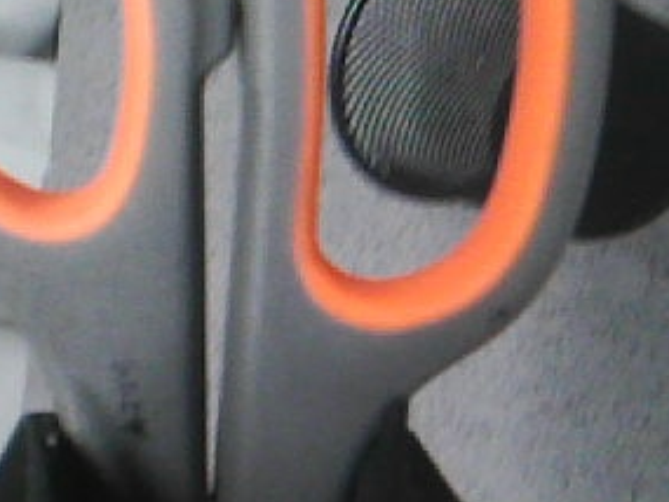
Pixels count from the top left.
- distance camera the spot at pixel (x=280, y=193)
a. 4 inches b. 7 inches
- a. 4 inches
- Where along the depth axis is the spot at pixel (x=545, y=55), counting from the camera (inches)? A rough figure will do.
- 4 inches
- Measure the spot at pixel (x=367, y=428) to the spot at pixel (x=343, y=254), straight line.
a. 28 inches b. 91 inches c. 50 inches d. 15 inches
- d. 15 inches
- Can you tell if the spot at pixel (x=343, y=254) is closer to the camera than the spot at pixel (x=524, y=45)?
a. No b. Yes
- a. No
- Tell me the distance between the camera and the spot at pixel (x=367, y=428). I need it in inches. A rough figure will do.
- 4 inches
- What depth does the camera see the spot at pixel (x=287, y=500) at?
a. 7 inches b. 4 inches
- b. 4 inches
- Checking: how far is the spot at pixel (x=280, y=193) from the spot at pixel (x=287, y=500) (inches)? A rough figure will do.
- 1 inch
- Checking: how far is the spot at pixel (x=153, y=8) from my camera right now?
a. 6 inches b. 11 inches c. 3 inches d. 20 inches
- c. 3 inches
